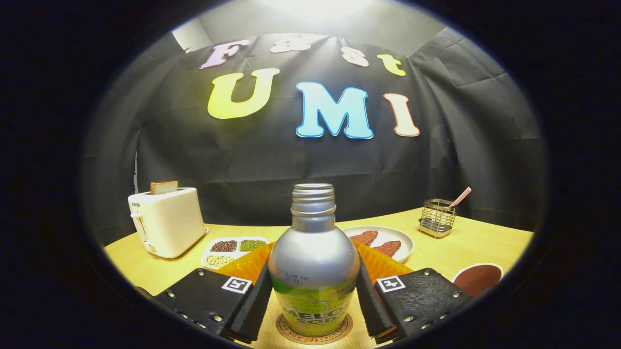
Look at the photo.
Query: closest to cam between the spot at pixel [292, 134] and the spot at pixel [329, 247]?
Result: spot at pixel [329, 247]
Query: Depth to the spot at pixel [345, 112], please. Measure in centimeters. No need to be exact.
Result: 61
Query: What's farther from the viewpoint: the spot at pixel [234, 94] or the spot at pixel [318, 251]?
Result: spot at pixel [234, 94]
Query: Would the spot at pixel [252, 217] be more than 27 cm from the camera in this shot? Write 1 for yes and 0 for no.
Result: 1
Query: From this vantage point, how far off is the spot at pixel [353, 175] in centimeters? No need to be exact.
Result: 62
